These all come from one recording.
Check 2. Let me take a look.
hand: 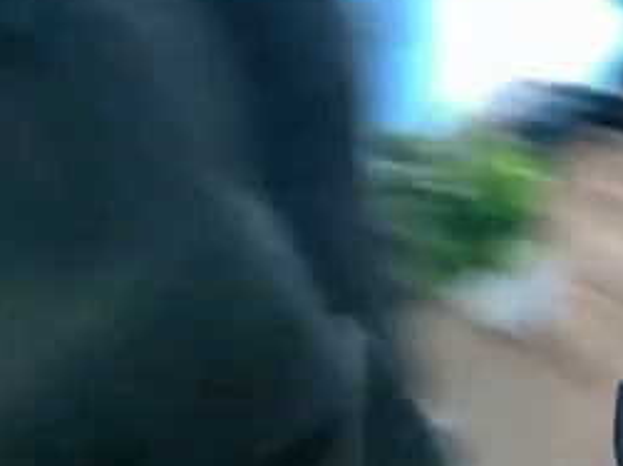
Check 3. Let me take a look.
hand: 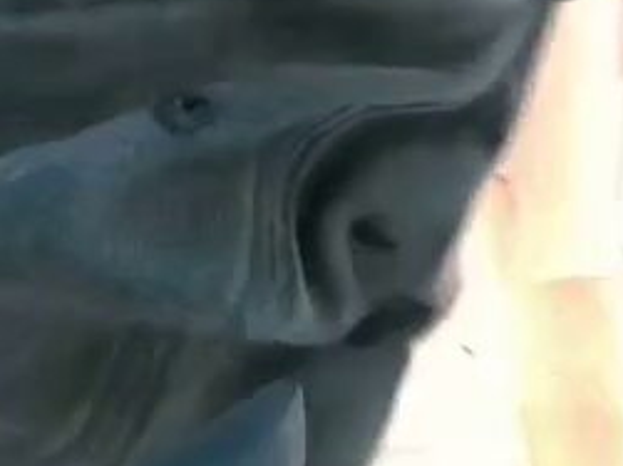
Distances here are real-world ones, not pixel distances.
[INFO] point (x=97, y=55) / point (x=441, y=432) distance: 13 cm
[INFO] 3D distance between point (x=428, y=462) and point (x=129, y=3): 14 cm
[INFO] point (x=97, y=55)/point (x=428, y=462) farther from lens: Point (x=428, y=462)
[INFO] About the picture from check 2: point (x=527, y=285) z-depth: 53 cm
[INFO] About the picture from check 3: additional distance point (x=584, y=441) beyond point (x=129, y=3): 5 cm
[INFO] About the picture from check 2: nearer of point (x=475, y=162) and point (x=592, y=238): Point (x=475, y=162)
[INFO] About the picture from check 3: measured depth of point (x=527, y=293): 23 cm
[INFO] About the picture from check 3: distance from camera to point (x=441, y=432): 23 cm
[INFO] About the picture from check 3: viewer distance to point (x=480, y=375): 23 cm
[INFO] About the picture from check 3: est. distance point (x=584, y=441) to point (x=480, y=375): 4 cm
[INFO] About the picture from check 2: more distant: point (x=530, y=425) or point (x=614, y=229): Point (x=614, y=229)
